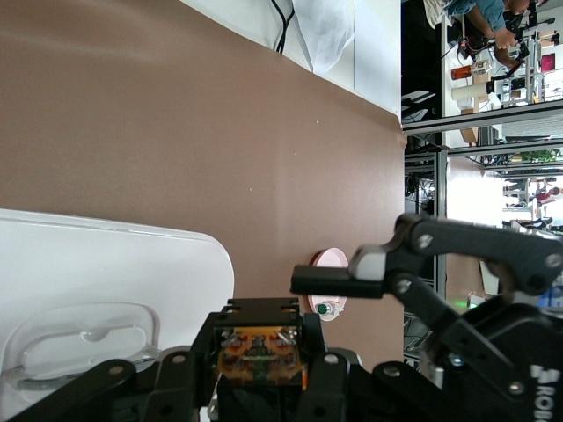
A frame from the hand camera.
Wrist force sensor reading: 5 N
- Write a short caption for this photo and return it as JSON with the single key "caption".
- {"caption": "A black robotic gripper over a brown work surface in a busy workspace"}
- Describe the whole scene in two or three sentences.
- A black gripper mechanism reaches in from the bottom of the view over a brown surface, with a white object with a rounded corner at the left and a small pink round item near the surface's edge. Metal framing stands at the right, and beyond it are people and cluttered work areas. The background appears turned sideways.
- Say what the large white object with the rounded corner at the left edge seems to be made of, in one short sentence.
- It seems to be made of smooth plastic.
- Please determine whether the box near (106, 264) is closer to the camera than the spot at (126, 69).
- yes
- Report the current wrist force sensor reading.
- 5 N
